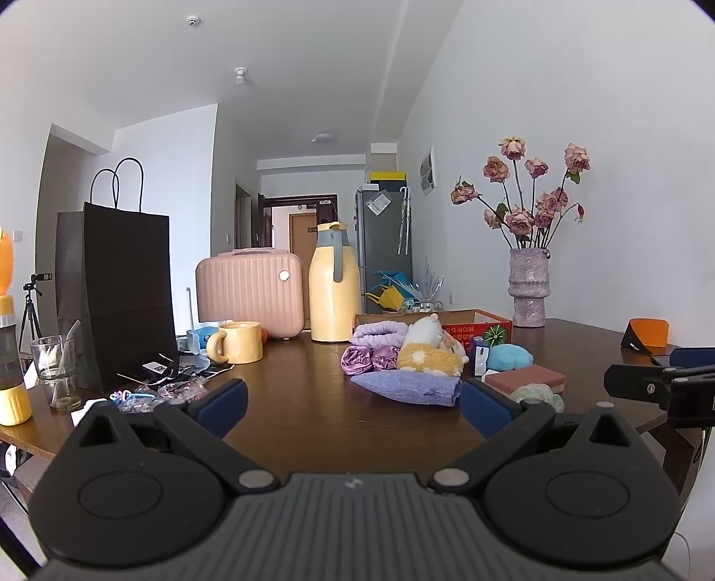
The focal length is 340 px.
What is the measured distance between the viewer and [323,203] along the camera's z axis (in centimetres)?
514.5

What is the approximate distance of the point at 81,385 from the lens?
43.6cm

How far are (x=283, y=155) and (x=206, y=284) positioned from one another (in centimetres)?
434.4

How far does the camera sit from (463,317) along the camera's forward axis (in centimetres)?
85.7

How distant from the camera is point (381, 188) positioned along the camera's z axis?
3522 millimetres

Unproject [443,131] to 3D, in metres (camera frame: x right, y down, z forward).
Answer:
(0.646, -1.231, 2.186)

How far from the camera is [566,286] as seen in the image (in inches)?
39.72

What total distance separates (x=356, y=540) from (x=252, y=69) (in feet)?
10.348

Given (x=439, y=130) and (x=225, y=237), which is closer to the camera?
(x=439, y=130)

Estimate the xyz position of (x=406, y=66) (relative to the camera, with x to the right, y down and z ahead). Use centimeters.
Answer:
(42.3, -191.9, 226.0)

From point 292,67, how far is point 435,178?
1575 millimetres

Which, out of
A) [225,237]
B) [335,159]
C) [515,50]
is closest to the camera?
[515,50]

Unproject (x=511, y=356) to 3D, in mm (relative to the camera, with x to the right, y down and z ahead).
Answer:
(267, 99, 524)

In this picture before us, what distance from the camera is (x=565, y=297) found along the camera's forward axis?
1029 mm

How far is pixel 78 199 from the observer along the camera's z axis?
2.746 m

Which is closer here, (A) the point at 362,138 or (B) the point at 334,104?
(B) the point at 334,104

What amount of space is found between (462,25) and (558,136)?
1.229 meters

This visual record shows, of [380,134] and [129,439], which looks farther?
[380,134]

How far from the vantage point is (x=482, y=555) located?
0.119 feet

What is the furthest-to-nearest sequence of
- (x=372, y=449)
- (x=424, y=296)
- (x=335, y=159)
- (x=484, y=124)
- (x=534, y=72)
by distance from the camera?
(x=335, y=159), (x=424, y=296), (x=484, y=124), (x=534, y=72), (x=372, y=449)

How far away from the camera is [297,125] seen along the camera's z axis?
3605 mm

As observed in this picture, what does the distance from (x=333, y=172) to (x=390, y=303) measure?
286.8 cm

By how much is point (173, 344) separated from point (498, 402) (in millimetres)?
727
